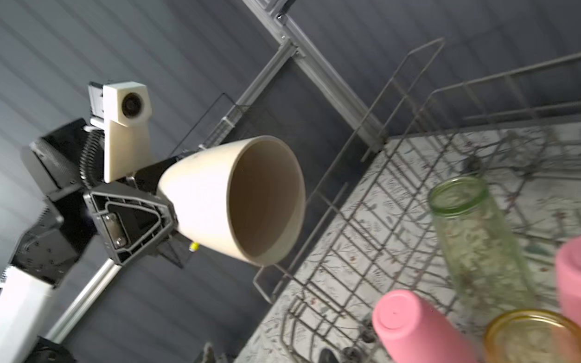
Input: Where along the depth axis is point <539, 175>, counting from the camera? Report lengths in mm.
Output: 496
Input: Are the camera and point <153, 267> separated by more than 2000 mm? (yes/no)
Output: No.
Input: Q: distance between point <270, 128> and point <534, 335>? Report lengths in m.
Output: 0.684
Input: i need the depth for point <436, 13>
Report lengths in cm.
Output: 57.0
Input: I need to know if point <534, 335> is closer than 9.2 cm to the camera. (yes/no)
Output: No.
